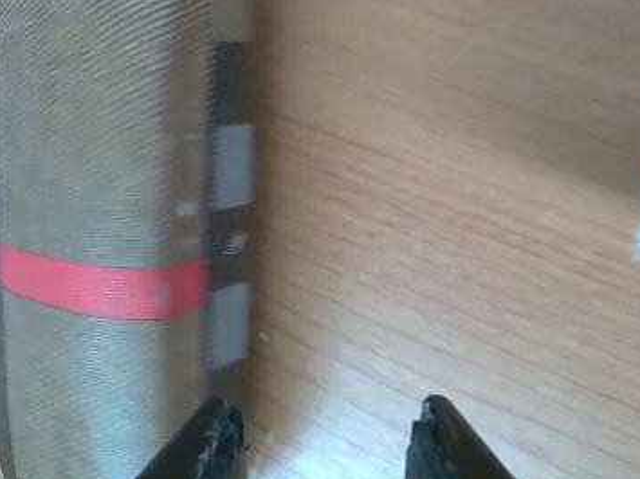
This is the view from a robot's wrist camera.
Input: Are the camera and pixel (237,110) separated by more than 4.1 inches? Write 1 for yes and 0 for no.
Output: 1
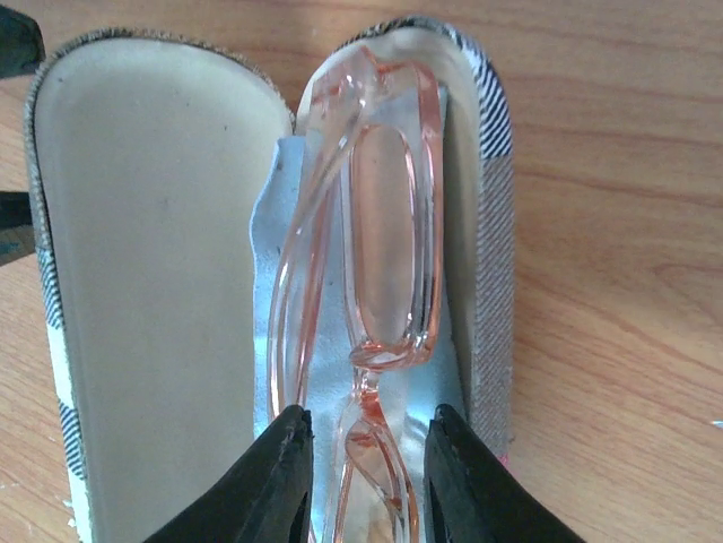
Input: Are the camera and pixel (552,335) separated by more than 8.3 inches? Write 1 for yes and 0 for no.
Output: 0
